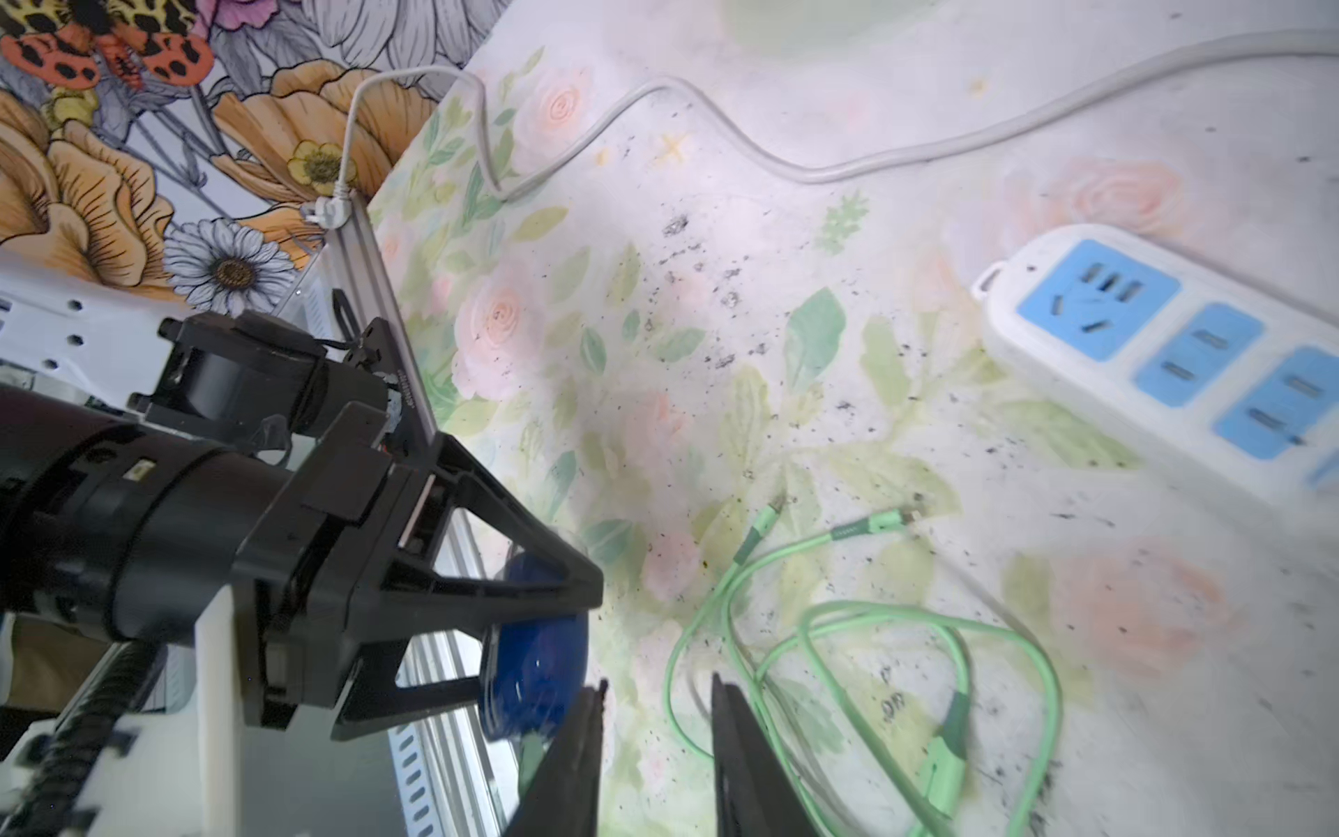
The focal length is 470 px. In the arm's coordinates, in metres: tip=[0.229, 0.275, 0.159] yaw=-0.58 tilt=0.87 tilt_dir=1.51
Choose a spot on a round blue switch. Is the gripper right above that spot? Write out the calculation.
Round blue switch: at (532, 669)
Where the gripper would land: (822, 632)
Error right in the image ≈ -0.077 m
Error up in the image ≈ -0.007 m
Image right, in the arm's axes = (cos(yaw), sin(yaw)) = (cos(-0.58), sin(-0.58)) = (0.836, -0.548)
Image up, in the arm's axes = (-sin(yaw), cos(yaw)) = (0.548, 0.836)
Move = error right * image right + error up * image up = -0.077 * (0.836, -0.548) + (-0.007) * (0.548, 0.836) = (-0.068, 0.036) m
Goal = tip + move = (0.229, 0.275) + (-0.068, 0.036) = (0.161, 0.311) m
Distance to move = sqrt((-0.068)^2 + 0.036^2) = 0.077 m
Lined up (within 0.02 m)? 0.077 >= 0.02, so no
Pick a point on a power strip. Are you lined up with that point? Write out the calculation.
Power strip: at (1197, 367)
Where the gripper would land: (822, 632)
Error right in the image ≈ 0.134 m
Error up in the image ≈ 0.088 m
Image right, in the arm's axes = (cos(yaw), sin(yaw)) = (cos(-0.58), sin(-0.58)) = (0.836, -0.548)
Image up, in the arm's axes = (-sin(yaw), cos(yaw)) = (0.548, 0.836)
Move = error right * image right + error up * image up = 0.134 * (0.836, -0.548) + 0.088 * (0.548, 0.836) = (0.160, 0.000) m
Goal = tip + move = (0.229, 0.275) + (0.160, 0.000) = (0.389, 0.275) m
Distance to move = sqrt(0.160^2 + 0.000^2) = 0.160 m
Lined up (within 0.02 m)? 0.160 >= 0.02, so no
